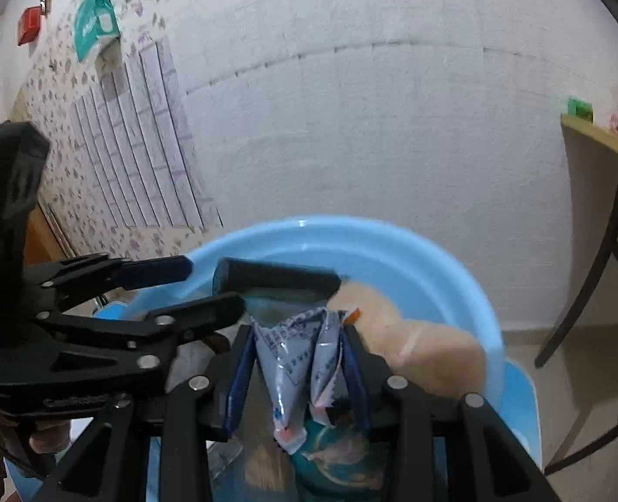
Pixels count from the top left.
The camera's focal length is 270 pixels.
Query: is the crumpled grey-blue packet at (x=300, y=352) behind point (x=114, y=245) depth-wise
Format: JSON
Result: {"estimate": false}
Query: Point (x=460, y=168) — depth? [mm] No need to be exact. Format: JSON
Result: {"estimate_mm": 476}
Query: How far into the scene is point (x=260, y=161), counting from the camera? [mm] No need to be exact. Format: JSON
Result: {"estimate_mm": 602}
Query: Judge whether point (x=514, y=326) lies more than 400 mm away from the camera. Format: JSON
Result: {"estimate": true}
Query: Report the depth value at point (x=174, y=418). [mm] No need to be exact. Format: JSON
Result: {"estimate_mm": 53}
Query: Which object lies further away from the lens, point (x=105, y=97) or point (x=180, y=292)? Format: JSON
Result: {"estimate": "point (x=105, y=97)"}
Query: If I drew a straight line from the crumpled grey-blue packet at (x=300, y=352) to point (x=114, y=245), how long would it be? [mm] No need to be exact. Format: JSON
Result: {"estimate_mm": 1292}
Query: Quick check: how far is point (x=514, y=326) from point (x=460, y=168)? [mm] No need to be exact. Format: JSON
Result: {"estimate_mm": 565}
